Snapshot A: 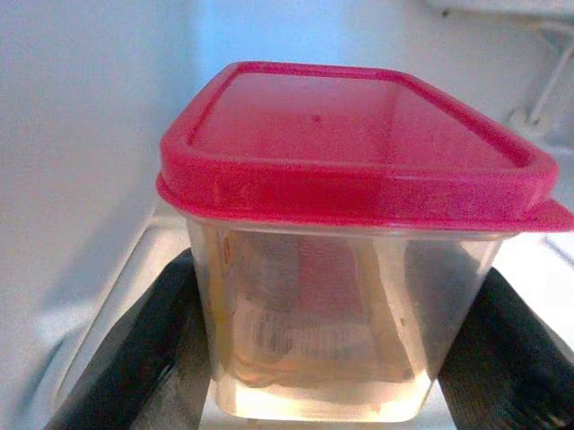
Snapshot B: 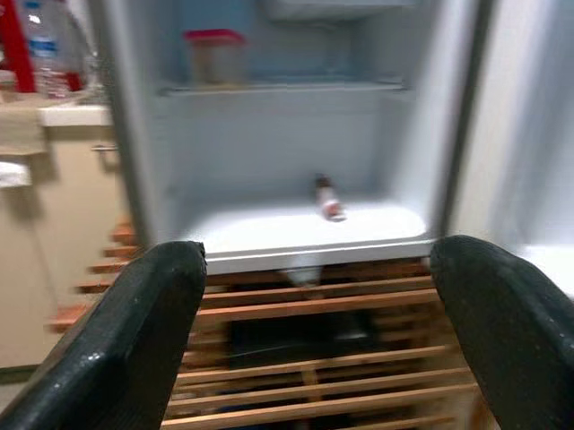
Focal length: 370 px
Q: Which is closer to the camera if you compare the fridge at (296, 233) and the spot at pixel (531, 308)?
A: The spot at pixel (531, 308)
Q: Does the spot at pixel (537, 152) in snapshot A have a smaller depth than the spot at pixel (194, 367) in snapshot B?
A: Yes
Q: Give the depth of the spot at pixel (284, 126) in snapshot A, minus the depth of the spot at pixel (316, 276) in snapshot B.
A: -0.399 m
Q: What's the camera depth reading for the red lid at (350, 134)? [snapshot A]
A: Around 0.084 m
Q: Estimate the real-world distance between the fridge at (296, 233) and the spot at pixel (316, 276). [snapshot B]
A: Around 0.070 m
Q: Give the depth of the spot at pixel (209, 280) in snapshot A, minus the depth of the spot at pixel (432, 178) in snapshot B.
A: -0.408 m
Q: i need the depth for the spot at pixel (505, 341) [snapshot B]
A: Around 0.071 m
